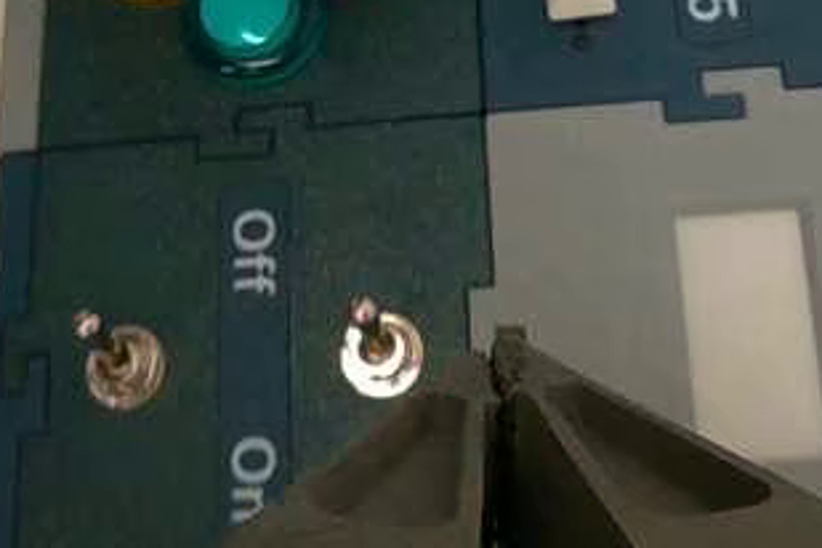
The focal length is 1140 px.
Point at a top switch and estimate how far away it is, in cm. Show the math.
Position in the image: (379, 357)
Edges: (370, 398), (393, 316)
Span in pixels = sqrt((393 - 370)^2 + (398 - 316)^2) = 85 px
Actual span: about 1.7 cm
Distance from the camera = focal length * actual span / span in pixels = 1140 * 1.7 / 85 = 22.8 cm
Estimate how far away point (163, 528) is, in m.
0.221
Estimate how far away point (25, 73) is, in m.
0.253
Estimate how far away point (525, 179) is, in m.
0.232
